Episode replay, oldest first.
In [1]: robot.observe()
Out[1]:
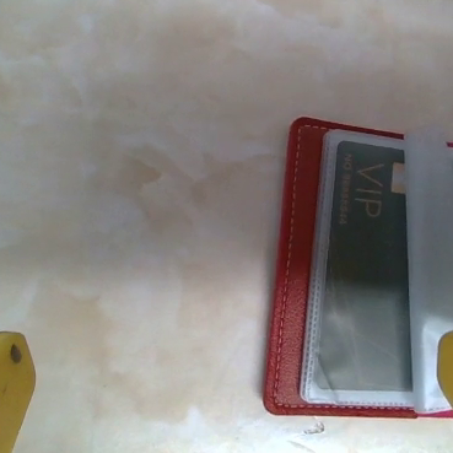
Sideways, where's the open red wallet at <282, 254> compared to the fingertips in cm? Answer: Right: 0.4 cm
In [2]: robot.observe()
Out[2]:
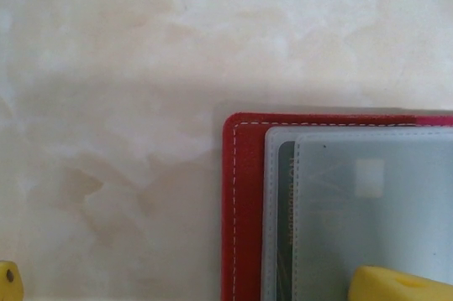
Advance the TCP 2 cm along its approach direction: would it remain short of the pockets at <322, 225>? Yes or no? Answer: No
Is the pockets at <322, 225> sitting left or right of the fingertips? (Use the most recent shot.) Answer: Right
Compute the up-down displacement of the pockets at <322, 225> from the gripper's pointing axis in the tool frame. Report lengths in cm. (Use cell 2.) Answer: Up: 1.3 cm
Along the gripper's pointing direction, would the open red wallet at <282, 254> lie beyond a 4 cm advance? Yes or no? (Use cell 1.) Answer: Yes
